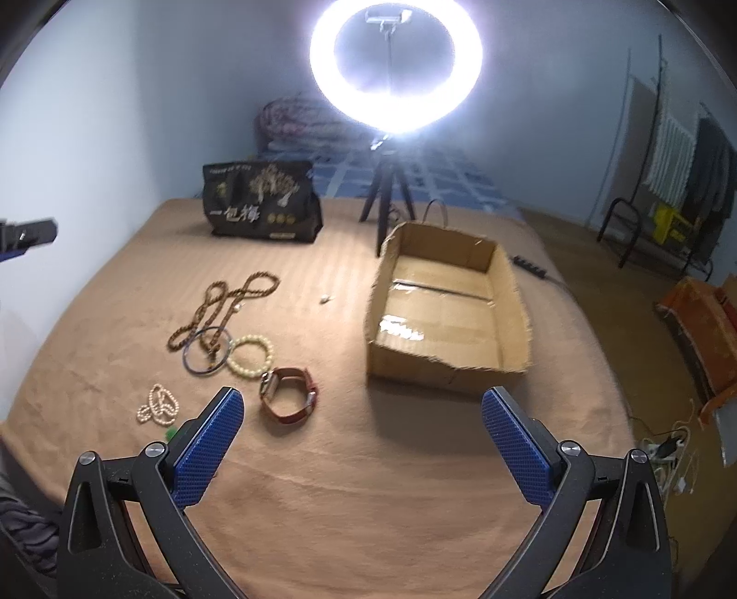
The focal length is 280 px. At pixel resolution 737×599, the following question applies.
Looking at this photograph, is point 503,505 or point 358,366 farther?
point 358,366

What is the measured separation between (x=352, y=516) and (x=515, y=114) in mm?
1896

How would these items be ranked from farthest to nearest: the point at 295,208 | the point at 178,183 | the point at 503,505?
the point at 178,183, the point at 295,208, the point at 503,505

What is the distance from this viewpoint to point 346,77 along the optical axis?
0.335 meters

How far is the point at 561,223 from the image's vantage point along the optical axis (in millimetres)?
1529

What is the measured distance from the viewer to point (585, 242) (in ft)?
4.528

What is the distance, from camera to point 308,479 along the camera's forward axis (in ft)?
0.707

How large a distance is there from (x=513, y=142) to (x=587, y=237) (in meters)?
0.807

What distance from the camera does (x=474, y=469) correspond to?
0.732 ft

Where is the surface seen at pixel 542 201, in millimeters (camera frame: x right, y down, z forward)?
(1229, -718, 1564)

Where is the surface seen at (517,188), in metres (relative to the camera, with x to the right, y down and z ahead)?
(1.011, -0.773, 1.542)

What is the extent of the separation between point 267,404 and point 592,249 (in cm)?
190.5

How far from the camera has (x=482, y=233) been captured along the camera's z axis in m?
0.566

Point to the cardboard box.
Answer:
(448, 364)

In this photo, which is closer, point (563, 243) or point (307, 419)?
point (307, 419)

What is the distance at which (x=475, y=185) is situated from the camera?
2.853 feet

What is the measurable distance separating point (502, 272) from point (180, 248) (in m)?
0.580

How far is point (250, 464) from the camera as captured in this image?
21.9 cm
